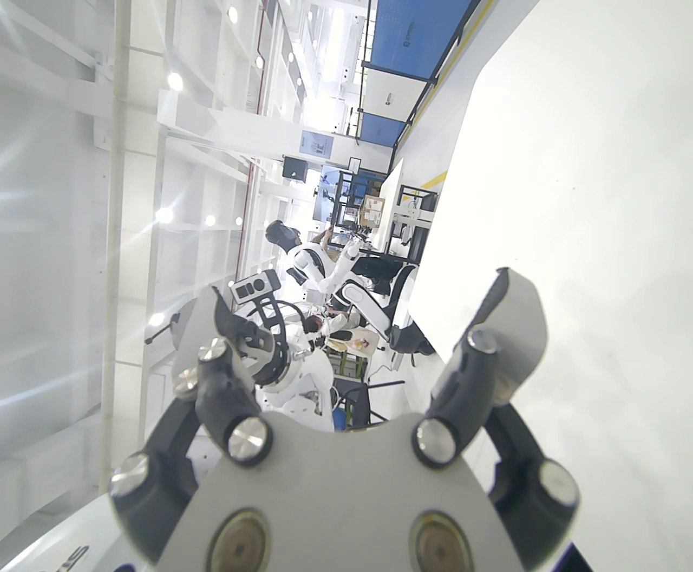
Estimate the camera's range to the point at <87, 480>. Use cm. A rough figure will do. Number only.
456
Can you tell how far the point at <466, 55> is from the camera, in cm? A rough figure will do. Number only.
216
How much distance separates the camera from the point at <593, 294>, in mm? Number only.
209
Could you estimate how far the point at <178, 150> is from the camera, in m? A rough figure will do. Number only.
4.93
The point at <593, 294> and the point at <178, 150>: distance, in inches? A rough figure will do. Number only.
257
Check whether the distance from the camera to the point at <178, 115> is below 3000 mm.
No.
